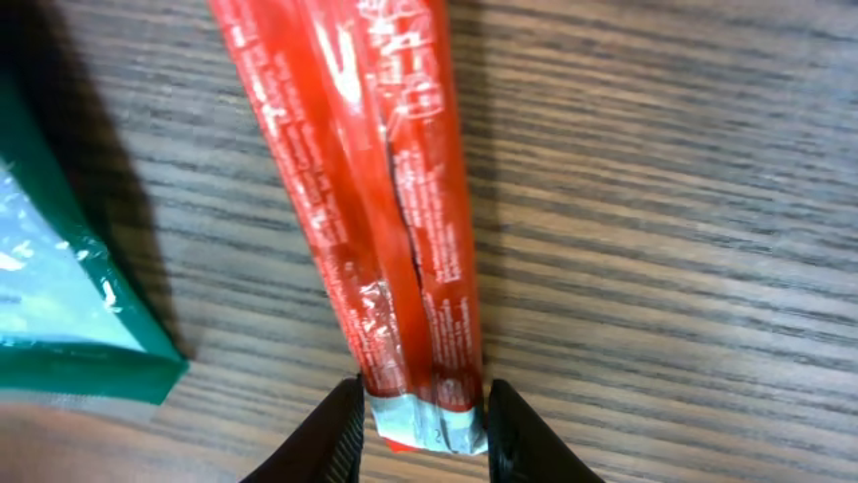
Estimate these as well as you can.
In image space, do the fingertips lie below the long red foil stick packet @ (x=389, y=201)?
yes

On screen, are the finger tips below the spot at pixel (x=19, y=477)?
no

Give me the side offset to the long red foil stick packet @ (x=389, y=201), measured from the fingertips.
0.5 cm left

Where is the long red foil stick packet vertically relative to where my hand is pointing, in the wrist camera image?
4.8 cm up

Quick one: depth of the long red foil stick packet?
roughly 6.8 cm

